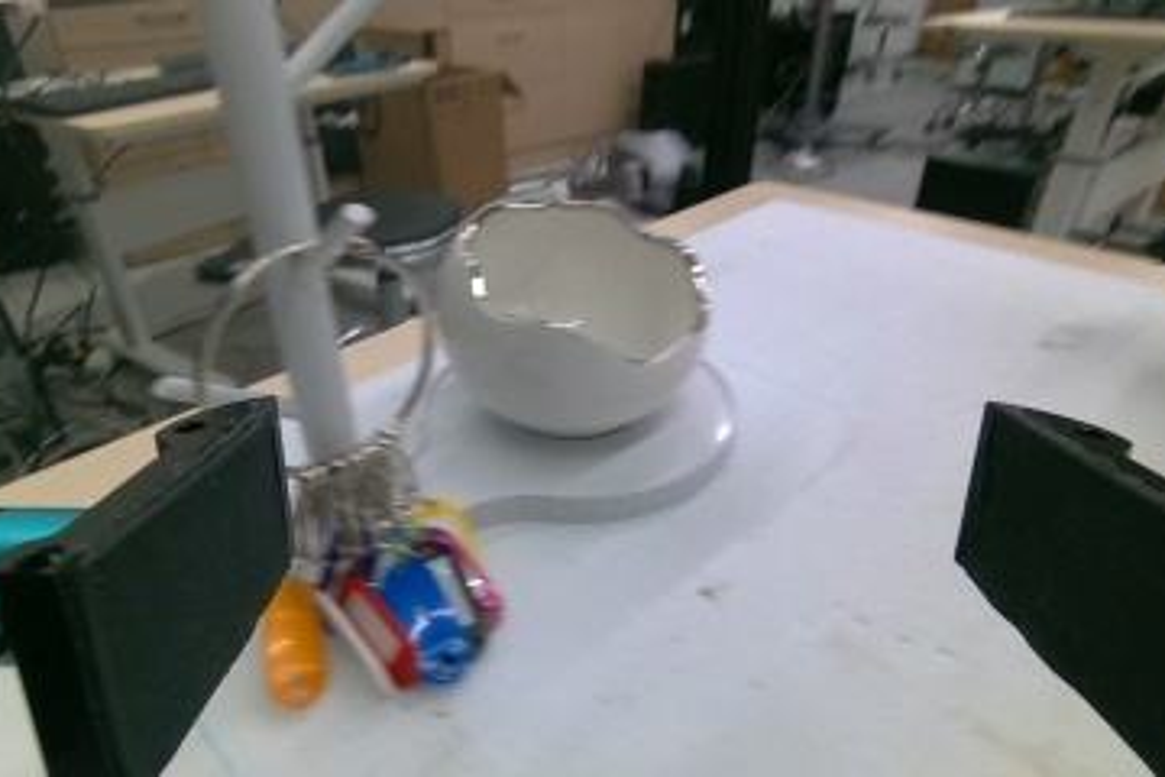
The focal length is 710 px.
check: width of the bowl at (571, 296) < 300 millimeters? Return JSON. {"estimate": true}
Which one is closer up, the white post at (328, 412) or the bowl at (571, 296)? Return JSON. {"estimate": "white post"}
